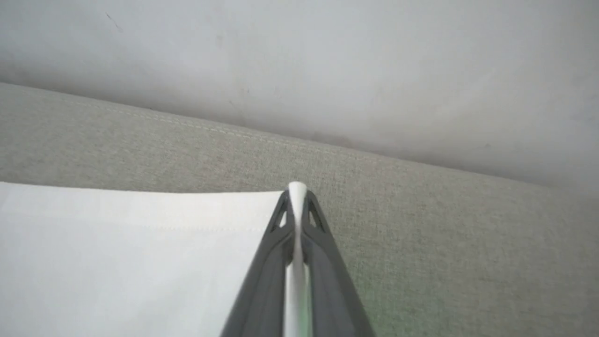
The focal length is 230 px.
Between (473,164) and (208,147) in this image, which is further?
(473,164)

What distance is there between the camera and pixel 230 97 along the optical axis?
0.265m

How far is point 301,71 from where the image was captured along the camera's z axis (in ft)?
0.690

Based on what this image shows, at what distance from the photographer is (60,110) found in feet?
0.609

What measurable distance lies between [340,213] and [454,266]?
7.2 cm

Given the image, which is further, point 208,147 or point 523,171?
point 523,171

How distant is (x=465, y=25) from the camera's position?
14.3 centimetres

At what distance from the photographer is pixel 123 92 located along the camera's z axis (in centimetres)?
29.5

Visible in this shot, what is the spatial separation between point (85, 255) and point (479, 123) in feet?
1.065

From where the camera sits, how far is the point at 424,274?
5.11 inches

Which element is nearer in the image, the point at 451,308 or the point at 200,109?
the point at 451,308

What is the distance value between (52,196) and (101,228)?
0.152 ft

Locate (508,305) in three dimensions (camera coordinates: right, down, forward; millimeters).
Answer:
(119, 77, 123)

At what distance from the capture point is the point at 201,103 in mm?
280

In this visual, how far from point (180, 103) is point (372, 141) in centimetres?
24.3

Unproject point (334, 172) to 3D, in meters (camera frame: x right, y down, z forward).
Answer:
(0.026, 0.003, 0.164)

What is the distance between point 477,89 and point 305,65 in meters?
0.144

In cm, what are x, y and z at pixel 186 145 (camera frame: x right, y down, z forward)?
(-8.3, -1.7, 17.2)

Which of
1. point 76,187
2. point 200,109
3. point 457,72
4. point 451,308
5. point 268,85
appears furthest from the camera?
point 200,109

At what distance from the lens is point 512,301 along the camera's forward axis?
0.408ft

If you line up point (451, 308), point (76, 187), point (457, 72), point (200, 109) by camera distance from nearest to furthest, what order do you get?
point (451, 308)
point (76, 187)
point (457, 72)
point (200, 109)

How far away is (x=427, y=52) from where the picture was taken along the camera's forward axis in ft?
0.546

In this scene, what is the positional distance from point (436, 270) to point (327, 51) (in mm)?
172
